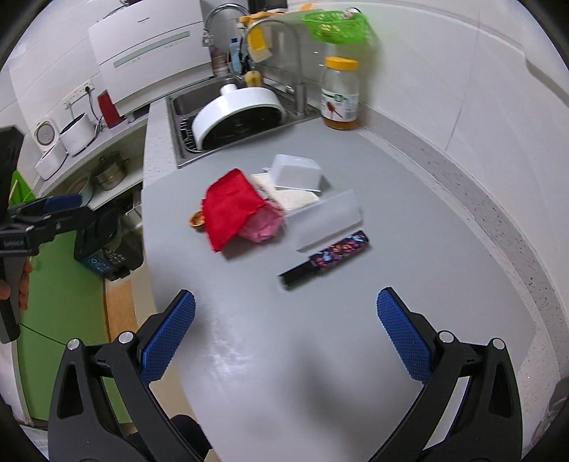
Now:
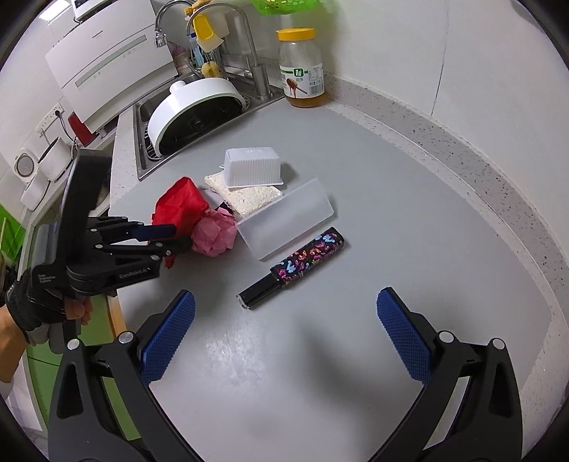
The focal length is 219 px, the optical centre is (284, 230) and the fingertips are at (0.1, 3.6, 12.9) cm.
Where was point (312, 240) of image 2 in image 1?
[344, 238]
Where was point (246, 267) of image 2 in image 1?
[285, 255]
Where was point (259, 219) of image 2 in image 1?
[300, 217]
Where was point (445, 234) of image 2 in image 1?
[448, 250]
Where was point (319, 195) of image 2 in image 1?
[352, 204]
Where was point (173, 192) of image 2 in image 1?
[223, 181]
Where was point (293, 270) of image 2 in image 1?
[329, 259]
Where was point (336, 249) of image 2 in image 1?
[363, 248]
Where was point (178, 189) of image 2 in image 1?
[229, 179]
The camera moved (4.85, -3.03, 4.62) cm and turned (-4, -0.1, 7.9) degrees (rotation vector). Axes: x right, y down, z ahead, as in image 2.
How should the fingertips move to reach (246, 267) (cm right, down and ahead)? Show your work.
In image 1: (285, 255)
Lens distortion: small
With the camera's turn undone = (285, 255) rotated by (4, 0.1, -7.9) degrees = (288, 239)
Shift in x = 288 - 246 = 42 px
Pixels from centre = 288 - 284 = 4 px
Depth = (focal length * move right - pixels from centre * move ahead) / shift = (219 * 4.85 - 4 * 4.62) / 42 = (1062.15 - 18.48) / 42 = 1043.67 / 42 = 24.8 cm
Right of the camera = (x - centre x) * depth / focal length = (246 - 284) * 24.8 / 219 = -4.3 cm
Down from the camera = (y - centre y) * depth / focal length = (267 - 230) * 24.8 / 219 = 4.2 cm
Offset = (right, down, depth) - fingertips = (-4.3, 4.2, 24.8) - (0.1, 3.6, 12.9) = (-4.4, 0.6, 11.9) cm
Would closing now pinch that exact spot? no
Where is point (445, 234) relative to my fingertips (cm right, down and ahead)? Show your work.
In image 1: (448, 250)
Lens distortion: too large to triangulate
Estimated depth ~ 22.7 cm
Right of the camera ~ 20.8 cm
Down from the camera ~ 0.6 cm
Offset = (right, down, depth) - fingertips = (20.8, 0.6, 22.7) - (0.1, 3.6, 12.9) = (20.7, -3.0, 9.8) cm
Would closing now pinch that exact spot? no
